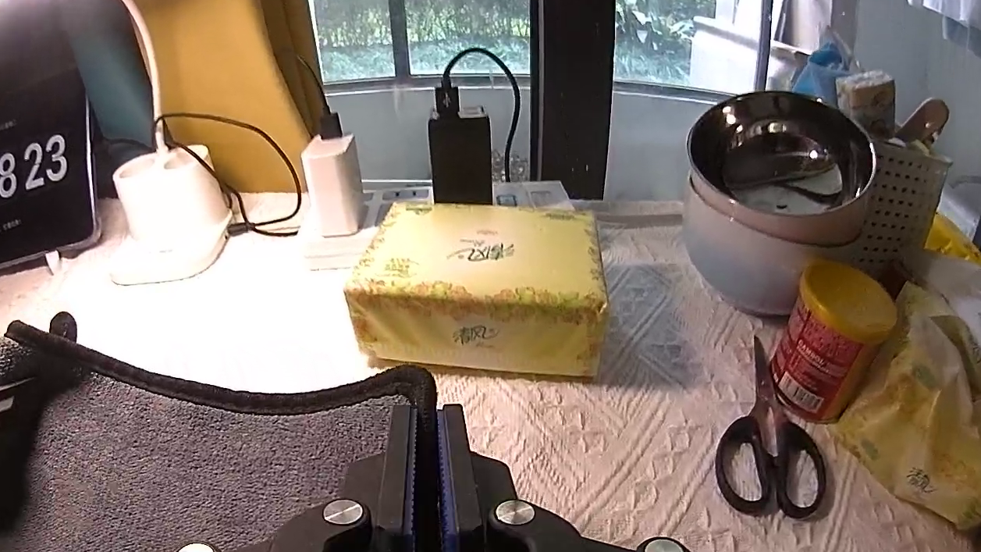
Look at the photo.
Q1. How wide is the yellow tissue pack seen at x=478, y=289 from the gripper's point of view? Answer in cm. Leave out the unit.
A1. 11.9

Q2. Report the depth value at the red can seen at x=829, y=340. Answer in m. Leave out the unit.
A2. 0.159

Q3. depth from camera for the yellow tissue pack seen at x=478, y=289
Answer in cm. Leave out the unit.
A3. 21.2

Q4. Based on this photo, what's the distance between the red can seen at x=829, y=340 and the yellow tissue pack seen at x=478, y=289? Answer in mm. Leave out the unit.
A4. 169

